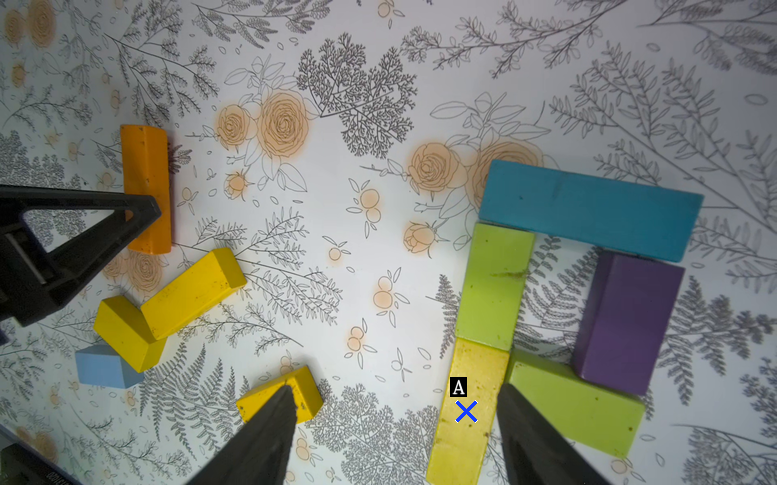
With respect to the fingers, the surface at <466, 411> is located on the right.
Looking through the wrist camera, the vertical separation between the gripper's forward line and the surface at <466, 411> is 5.9 cm down.
